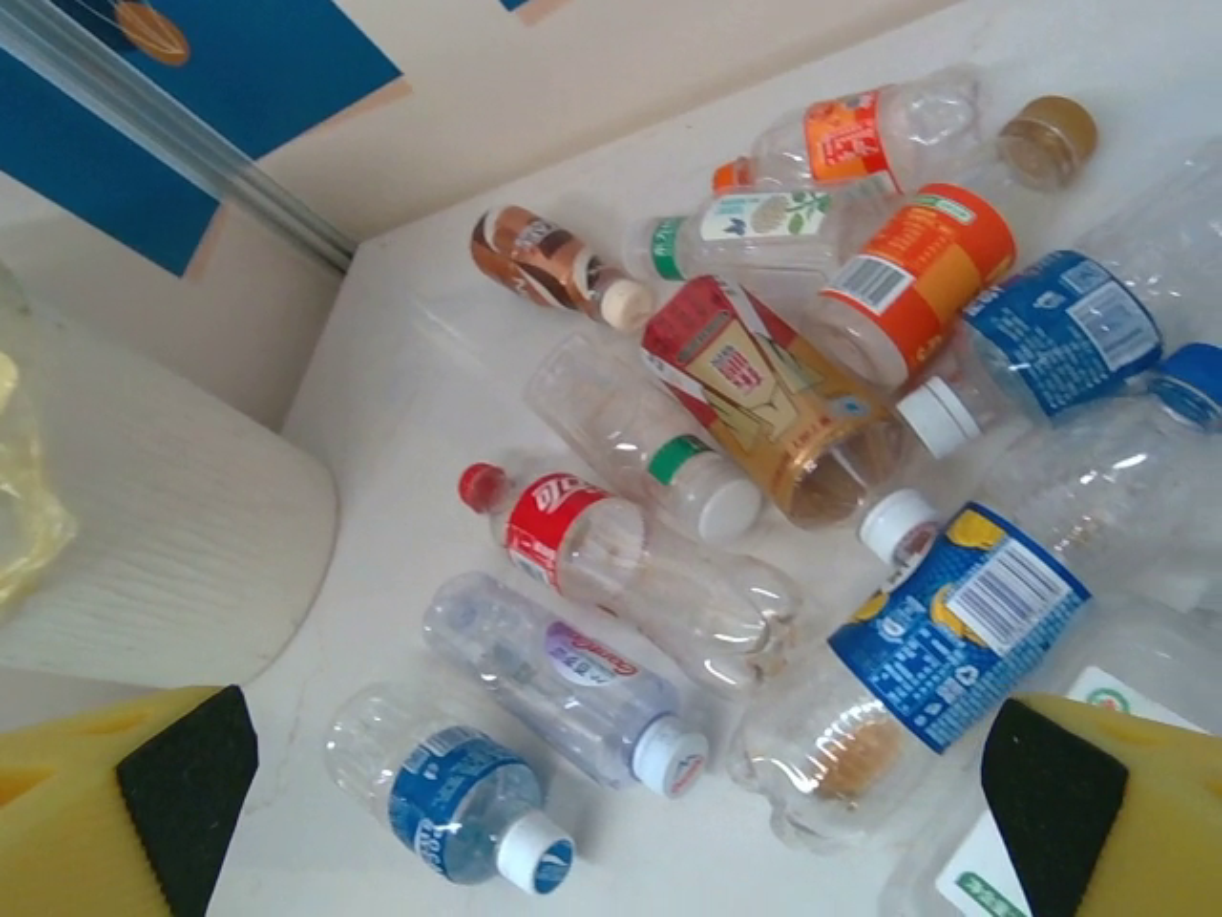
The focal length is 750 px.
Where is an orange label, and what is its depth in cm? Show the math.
Position in the image: (948, 247)
Opposite edges: (876, 321), (987, 202)
Size in pixels = sqrt((987 - 876)**2 + (321 - 202)**2) = 163 px
Actual size ~ 7.3 cm
Depth = focal length * actual size / size in pixels = 750 * 7.3 / 163 = 33.6 cm
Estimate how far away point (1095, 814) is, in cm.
7.6
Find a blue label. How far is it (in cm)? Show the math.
Position in the image: (944, 639)
Opposite edges: (883, 701), (1037, 547)
Size in pixels = sqrt((1037 - 883)**2 + (701 - 547)**2) = 218 px
Actual size ~ 7.4 cm
Depth = focal length * actual size / size in pixels = 750 * 7.4 / 218 = 25.5 cm
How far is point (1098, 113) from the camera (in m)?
0.376
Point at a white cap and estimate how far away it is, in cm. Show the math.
Position in the image: (673, 753)
Opposite edges: (648, 787), (689, 728)
Size in pixels = sqrt((689 - 648)**2 + (787 - 728)**2) = 72 px
Actual size ~ 3.0 cm
Depth = focal length * actual size / size in pixels = 750 * 3.0 / 72 = 31.2 cm
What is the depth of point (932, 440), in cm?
31.2
